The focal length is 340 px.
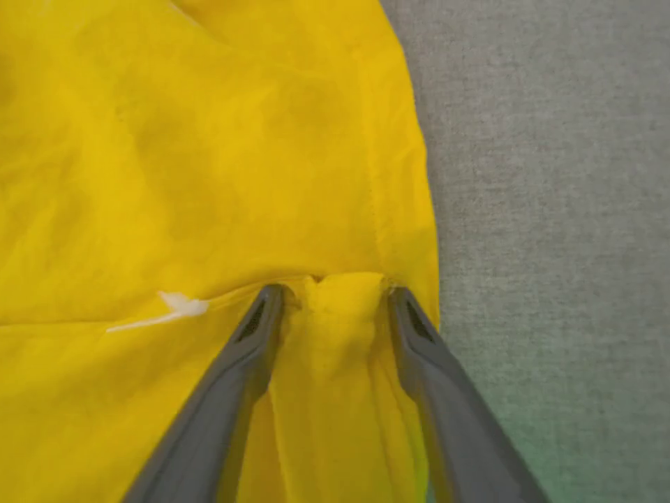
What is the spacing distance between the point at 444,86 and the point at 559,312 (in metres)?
0.08

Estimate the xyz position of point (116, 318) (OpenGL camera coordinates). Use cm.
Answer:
(-6.6, -2.0, -10.3)

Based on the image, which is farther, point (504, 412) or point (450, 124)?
point (450, 124)

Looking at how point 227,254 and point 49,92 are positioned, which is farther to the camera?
point 49,92

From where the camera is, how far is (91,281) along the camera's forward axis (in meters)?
0.11

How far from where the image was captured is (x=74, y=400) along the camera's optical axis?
97mm

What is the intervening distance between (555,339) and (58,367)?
14.1 centimetres

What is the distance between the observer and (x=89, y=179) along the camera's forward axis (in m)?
0.12

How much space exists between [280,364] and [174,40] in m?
0.11

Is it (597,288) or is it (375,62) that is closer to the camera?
(597,288)

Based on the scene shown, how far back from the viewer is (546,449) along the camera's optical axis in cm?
8.6

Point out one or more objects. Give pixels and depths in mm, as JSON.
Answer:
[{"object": "garment", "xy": [136, 175], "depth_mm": 107}]

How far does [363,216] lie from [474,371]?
0.172 feet

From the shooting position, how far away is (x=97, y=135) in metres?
0.12

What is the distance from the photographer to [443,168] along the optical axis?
108 millimetres

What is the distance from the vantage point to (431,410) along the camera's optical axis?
0.220 feet

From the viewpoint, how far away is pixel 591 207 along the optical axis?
3.89 inches

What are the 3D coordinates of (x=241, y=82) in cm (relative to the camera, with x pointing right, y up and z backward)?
(-3.0, 5.4, -10.9)
